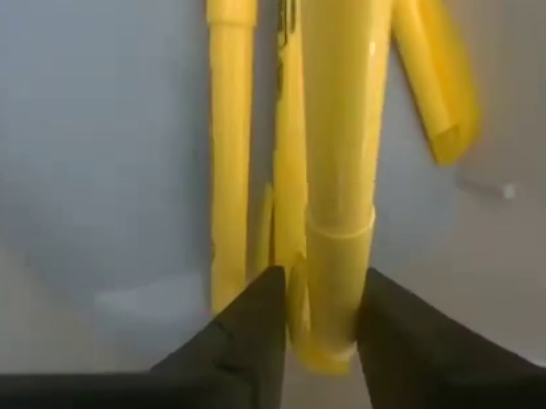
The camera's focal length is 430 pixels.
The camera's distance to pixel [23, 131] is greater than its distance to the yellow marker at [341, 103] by 3.6 centimetres.
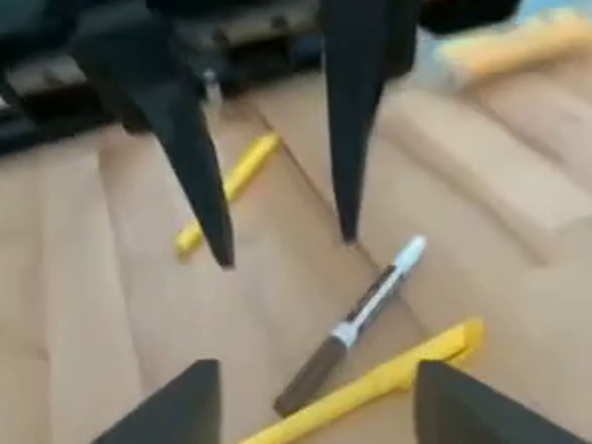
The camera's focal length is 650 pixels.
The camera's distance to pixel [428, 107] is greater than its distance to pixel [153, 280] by 12.5 centimetres.
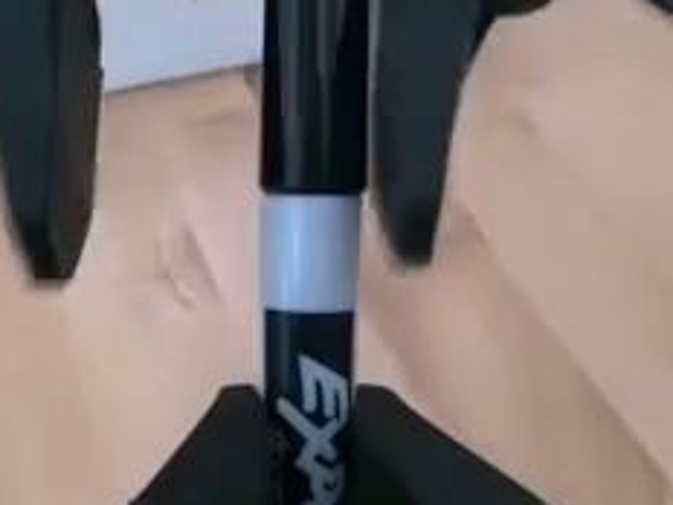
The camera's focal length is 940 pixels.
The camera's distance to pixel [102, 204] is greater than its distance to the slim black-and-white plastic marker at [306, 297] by 25.9 centimetres.
